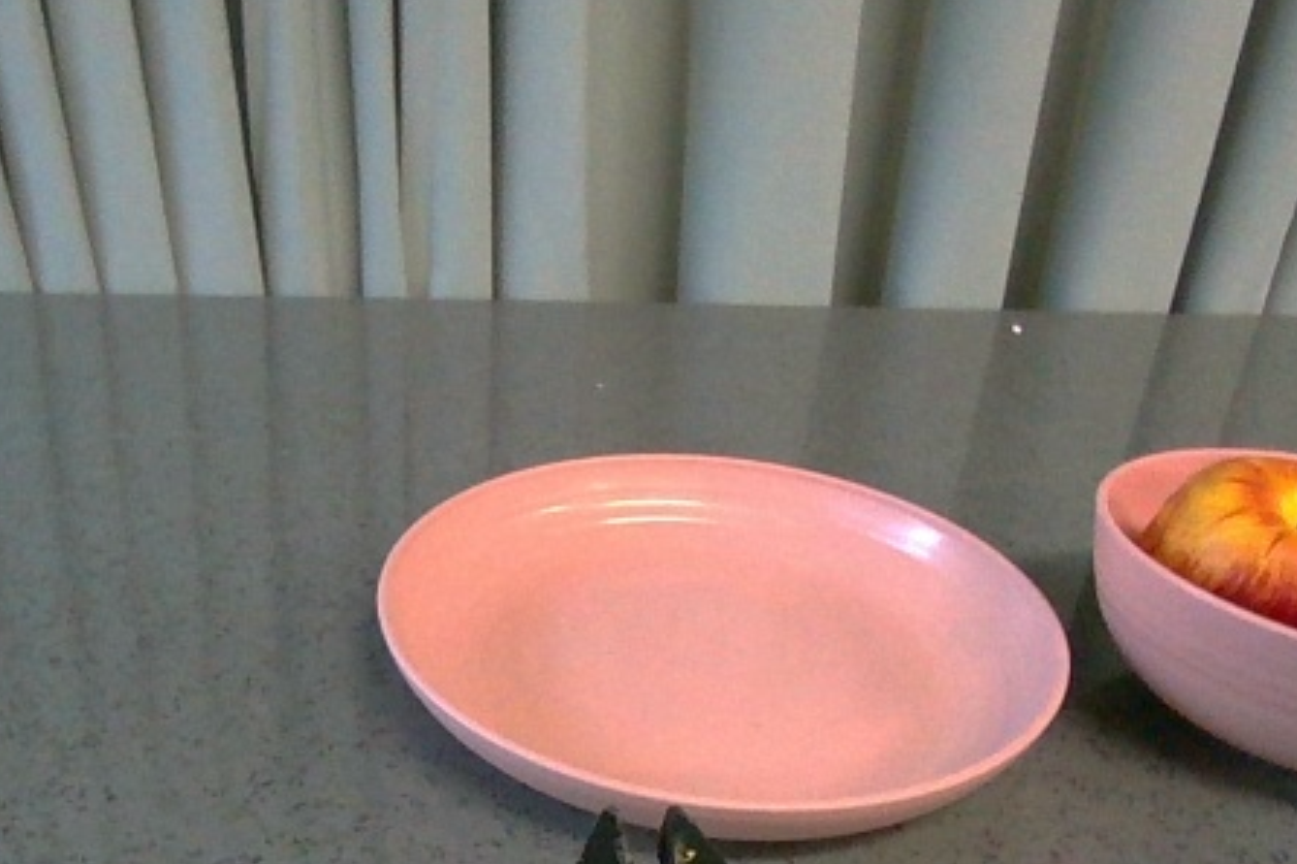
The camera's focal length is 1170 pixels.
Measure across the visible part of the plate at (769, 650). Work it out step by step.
Actual size: about 18.2 cm
Edges: (380, 593), (1059, 698)
Size in pixels = sqrt((1059 - 380)^2 + (698 - 593)^2) = 687 px
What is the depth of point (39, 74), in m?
0.641
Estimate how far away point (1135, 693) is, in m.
0.348
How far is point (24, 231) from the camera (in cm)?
69.9
